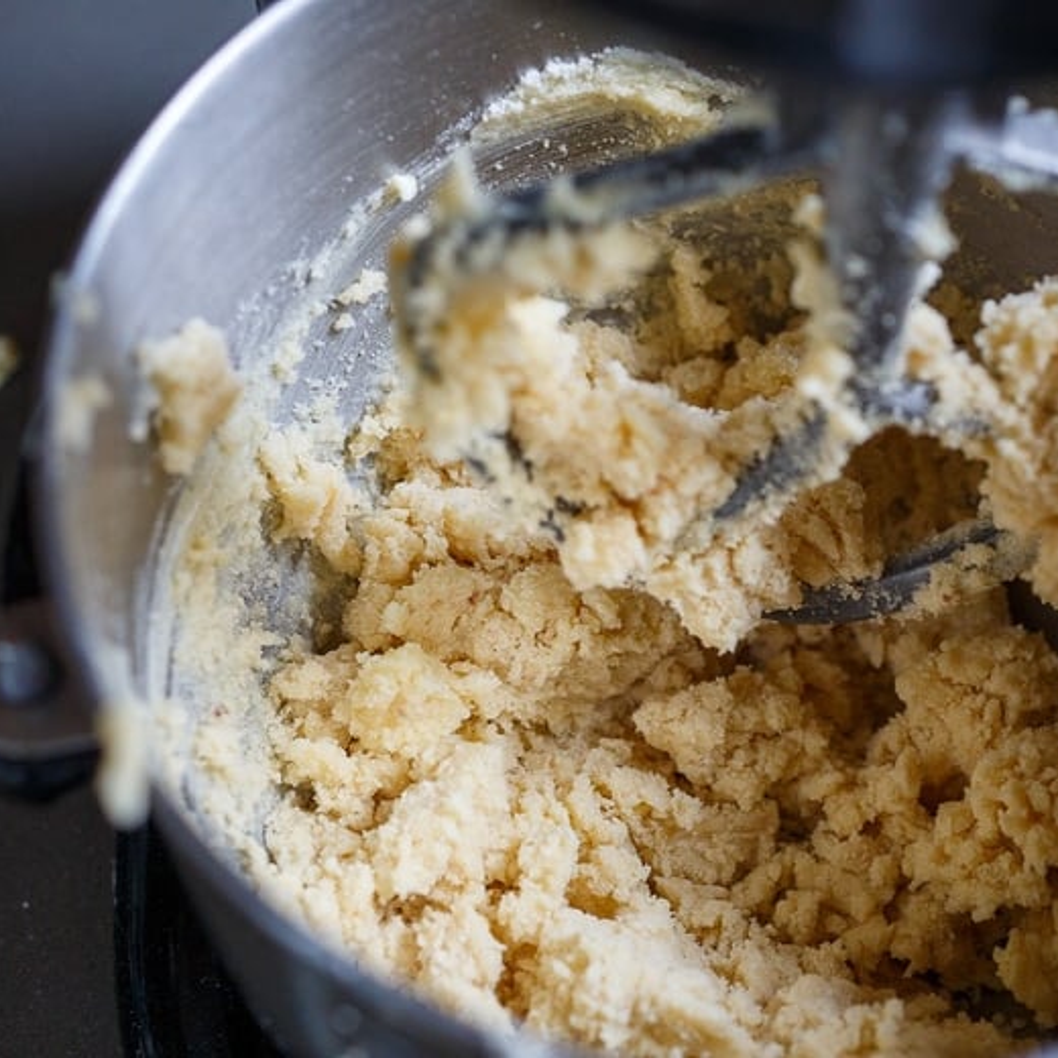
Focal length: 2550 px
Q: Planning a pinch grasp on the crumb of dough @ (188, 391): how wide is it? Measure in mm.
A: 13mm
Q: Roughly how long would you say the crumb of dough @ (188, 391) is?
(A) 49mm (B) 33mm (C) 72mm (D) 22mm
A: D
